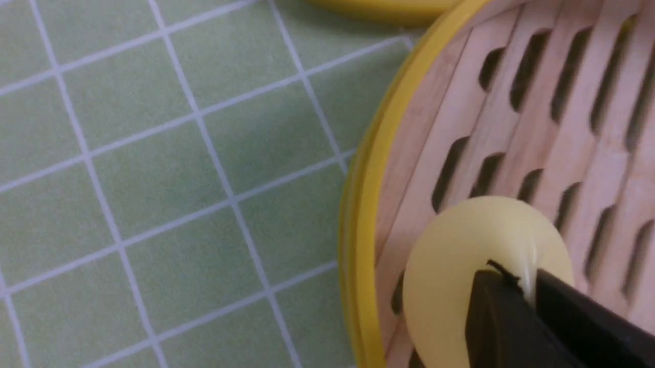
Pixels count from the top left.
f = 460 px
hey which is further back, pixel x=213, y=222 or pixel x=436, y=151 Answer: It's pixel x=213, y=222.
How far off is pixel x=213, y=222 from pixel x=397, y=51 in centimeters? Answer: About 10.7 centimeters, straight-line.
Is pixel x=509, y=169 out past 29 centimeters from the camera? Answer: No.
Is distance camera to pixel x=284, y=136 smaller than 14 centimeters? Answer: No.
what depth is pixel x=397, y=51 at
[centimeters] Answer: I'd say 20.1 centimeters.
